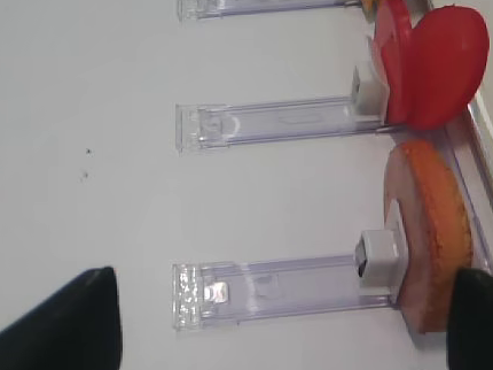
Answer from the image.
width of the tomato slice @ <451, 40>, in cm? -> 4.5 centimeters.
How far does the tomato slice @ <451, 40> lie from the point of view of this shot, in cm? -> 32.7 centimeters.
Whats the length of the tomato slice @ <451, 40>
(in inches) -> 2.9 inches.
